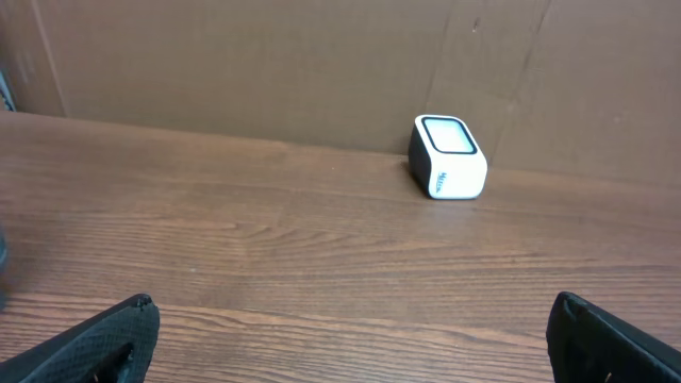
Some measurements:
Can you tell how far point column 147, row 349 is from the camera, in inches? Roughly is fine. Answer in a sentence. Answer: The distance from the camera to point column 147, row 349 is 4in.
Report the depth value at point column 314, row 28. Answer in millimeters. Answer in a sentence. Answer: Point column 314, row 28 lies at roughly 547mm from the camera.
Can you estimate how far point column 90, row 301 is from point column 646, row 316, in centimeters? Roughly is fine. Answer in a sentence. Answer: Point column 646, row 316 and point column 90, row 301 are 53cm apart.
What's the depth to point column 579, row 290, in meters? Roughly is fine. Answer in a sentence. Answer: Looking through the camera, point column 579, row 290 is about 0.37m away.
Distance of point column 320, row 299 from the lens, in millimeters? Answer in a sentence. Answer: In camera coordinates, point column 320, row 299 has a depth of 319mm.
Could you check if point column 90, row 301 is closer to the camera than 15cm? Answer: No.
